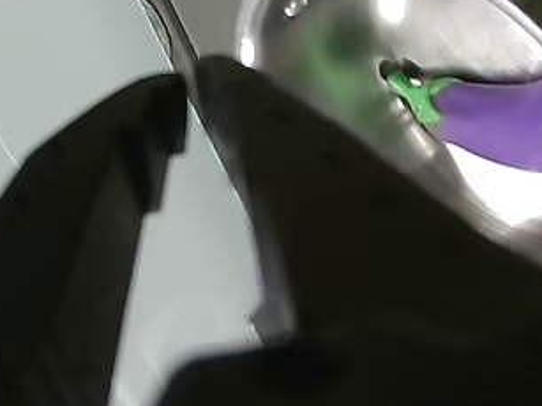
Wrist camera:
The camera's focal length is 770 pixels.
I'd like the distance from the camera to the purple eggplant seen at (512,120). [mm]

About 342 millimetres.

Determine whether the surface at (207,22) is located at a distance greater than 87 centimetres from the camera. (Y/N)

N.

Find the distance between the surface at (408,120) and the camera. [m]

About 0.418 metres.

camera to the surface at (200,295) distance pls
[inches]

About 25.1 inches.

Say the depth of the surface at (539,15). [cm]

About 22.8 centimetres.

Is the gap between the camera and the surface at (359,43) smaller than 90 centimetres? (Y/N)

Y.

